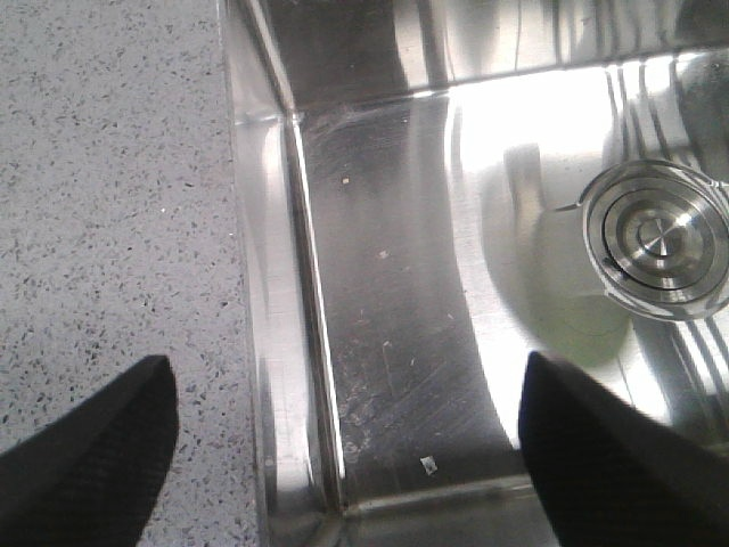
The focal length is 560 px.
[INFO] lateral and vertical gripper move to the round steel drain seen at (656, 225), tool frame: right 251 mm and down 76 mm
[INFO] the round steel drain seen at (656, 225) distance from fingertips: 415 mm
